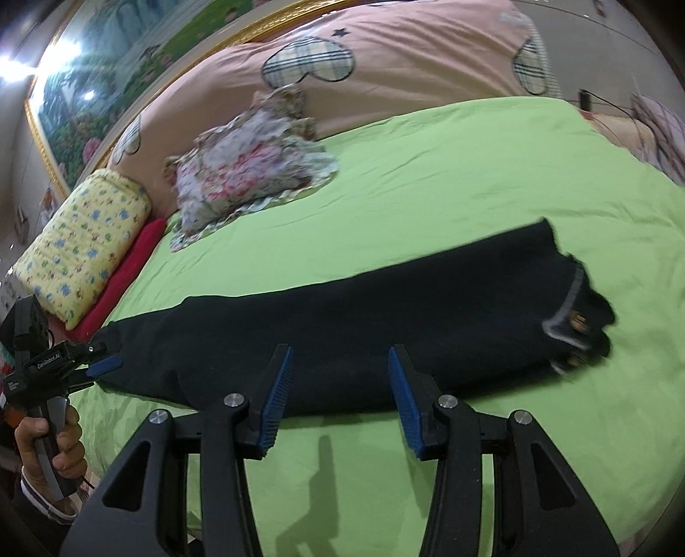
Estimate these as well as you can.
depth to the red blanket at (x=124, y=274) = 56.0 centimetres
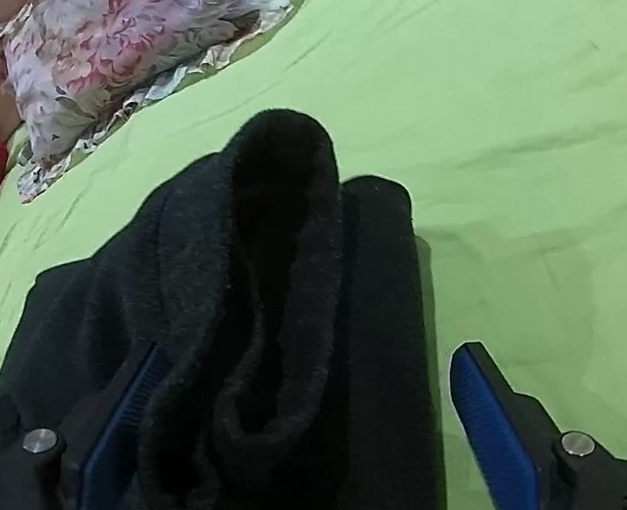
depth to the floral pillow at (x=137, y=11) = 42.3 centimetres
